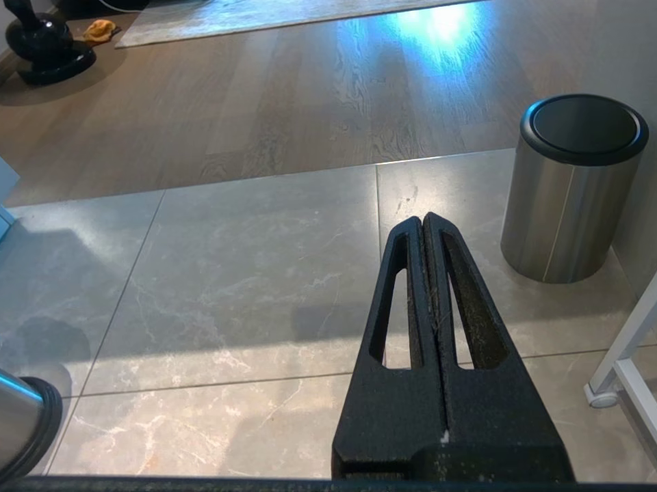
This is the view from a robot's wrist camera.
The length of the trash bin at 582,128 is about 34.7cm.
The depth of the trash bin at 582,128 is 70.6cm.
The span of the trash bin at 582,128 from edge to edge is 19.0cm.
